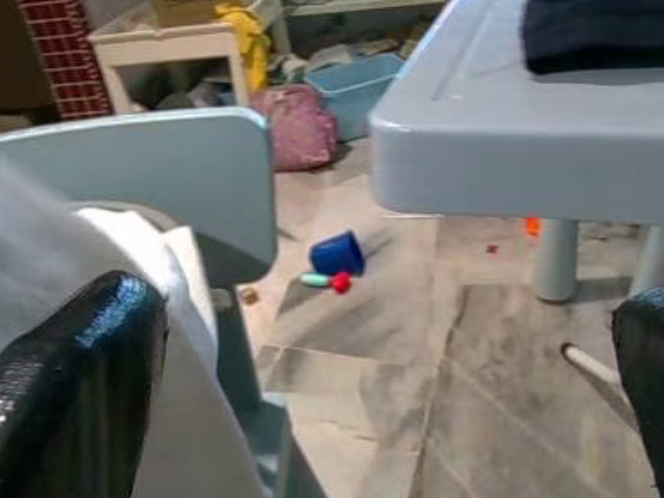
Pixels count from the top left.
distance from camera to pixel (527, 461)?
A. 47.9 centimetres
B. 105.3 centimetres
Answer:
B.
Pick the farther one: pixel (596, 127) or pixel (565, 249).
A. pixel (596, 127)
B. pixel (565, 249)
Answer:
B.
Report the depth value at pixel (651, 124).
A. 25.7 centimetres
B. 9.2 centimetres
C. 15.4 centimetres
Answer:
A.
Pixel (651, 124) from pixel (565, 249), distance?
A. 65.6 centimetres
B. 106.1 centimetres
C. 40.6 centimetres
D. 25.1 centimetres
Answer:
B.
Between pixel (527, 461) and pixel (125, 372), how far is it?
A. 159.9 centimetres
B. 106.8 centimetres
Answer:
B.
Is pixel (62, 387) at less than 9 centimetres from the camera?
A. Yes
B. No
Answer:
A.
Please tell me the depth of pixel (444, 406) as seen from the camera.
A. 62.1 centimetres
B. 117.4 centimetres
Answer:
B.
